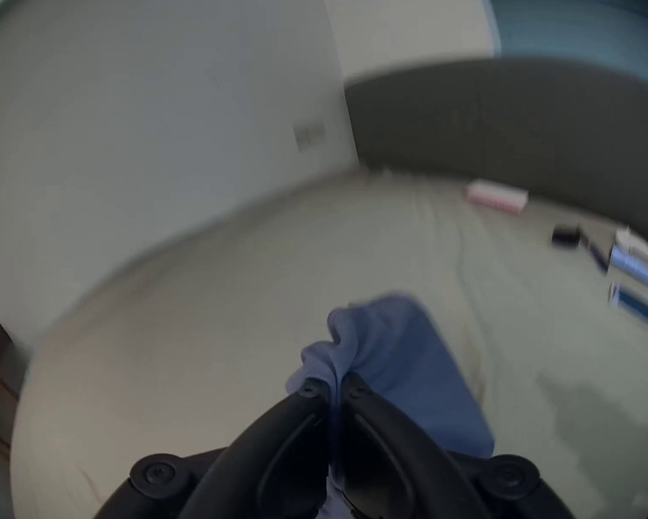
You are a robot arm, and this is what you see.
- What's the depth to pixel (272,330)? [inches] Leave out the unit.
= 14.7
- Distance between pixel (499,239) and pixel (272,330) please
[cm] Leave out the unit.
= 48.3
